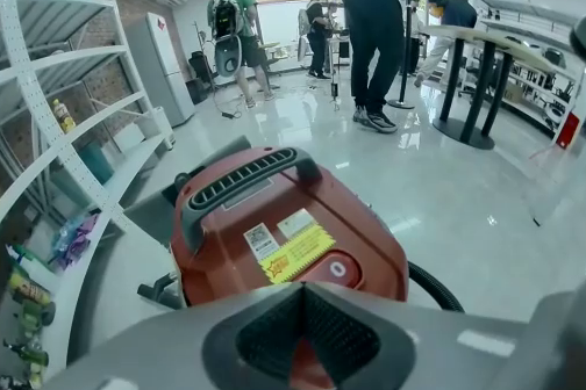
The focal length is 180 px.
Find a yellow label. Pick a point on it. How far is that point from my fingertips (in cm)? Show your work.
Where the fingertips would meet: pixel (319, 282), depth: about 11.0 cm
Yellow label: pixel (297, 253), depth: about 13.6 cm
Ahead = object depth - fingertip depth = 13.6 - 11.0 = 2.6 cm
Right of the fingertips: about -1.6 cm
Down from the fingertips: about -1.2 cm
Straight-line distance = sqrt(ahead^2 + right^2 + down^2) = sqrt(2.6^2 + (-1.6)^2 + (-1.2)^2) = 3.3 cm
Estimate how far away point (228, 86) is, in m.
3.783
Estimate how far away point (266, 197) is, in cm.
17.0
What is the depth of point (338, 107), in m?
1.598
